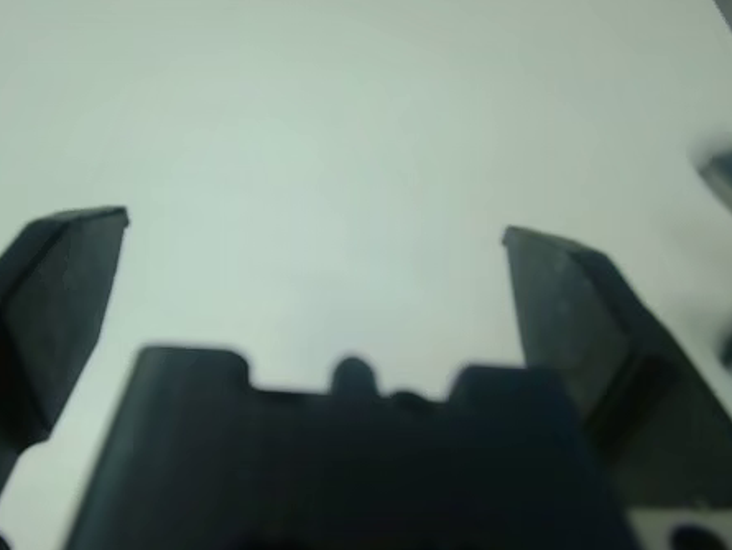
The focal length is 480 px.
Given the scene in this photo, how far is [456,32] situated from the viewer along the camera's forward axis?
0.405 metres

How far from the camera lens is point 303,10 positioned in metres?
0.423

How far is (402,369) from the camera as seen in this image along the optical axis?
0.220 m

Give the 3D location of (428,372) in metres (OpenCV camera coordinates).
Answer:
(0.027, 0.044, 0.221)

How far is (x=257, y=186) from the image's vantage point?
285mm

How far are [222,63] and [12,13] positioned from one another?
0.209m

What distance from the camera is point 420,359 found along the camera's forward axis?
22.4 cm

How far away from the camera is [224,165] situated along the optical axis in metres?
0.294

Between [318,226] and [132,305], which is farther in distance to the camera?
[318,226]

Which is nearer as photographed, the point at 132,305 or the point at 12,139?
the point at 132,305

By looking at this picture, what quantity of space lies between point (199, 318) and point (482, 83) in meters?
0.267

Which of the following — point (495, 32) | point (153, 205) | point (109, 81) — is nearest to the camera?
point (153, 205)

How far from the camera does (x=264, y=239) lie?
260 millimetres

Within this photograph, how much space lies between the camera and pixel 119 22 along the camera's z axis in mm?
391

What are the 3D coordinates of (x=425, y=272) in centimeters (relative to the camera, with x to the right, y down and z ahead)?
(3.0, -0.1, 25.5)

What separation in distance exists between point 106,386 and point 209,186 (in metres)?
0.130

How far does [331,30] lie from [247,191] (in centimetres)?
20.4

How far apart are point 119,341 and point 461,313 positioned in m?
0.163

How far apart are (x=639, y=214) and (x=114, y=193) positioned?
305mm

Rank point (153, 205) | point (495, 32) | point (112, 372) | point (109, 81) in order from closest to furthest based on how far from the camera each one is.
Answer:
1. point (112, 372)
2. point (153, 205)
3. point (109, 81)
4. point (495, 32)

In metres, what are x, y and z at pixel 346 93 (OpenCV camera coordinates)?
(-0.014, -0.132, 0.351)

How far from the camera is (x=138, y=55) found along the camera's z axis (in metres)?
0.363

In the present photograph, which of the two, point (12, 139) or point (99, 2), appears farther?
point (99, 2)
